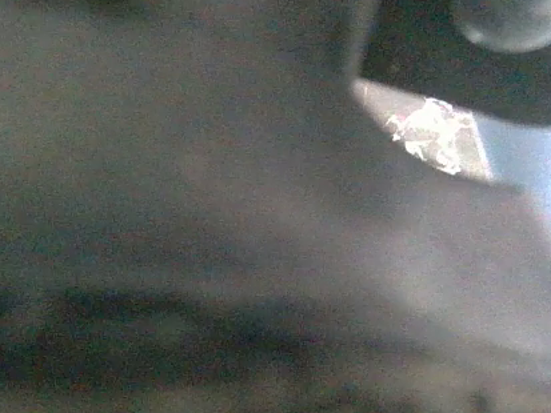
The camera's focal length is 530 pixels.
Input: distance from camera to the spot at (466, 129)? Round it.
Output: The estimated depth of the spot at (466, 129) from the camera is 34 centimeters.
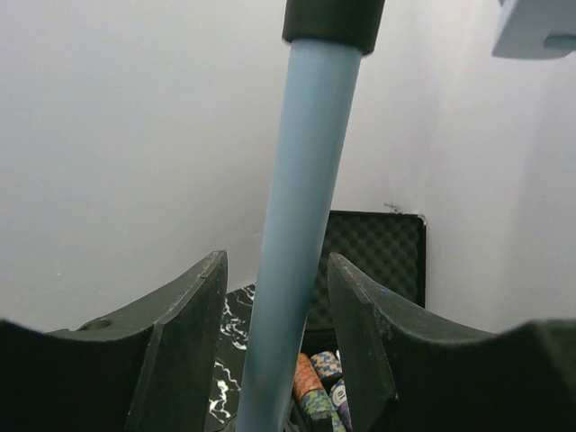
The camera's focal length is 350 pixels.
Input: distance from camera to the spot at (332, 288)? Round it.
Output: The estimated depth of the spot at (332, 288) from the camera is 14 centimeters.
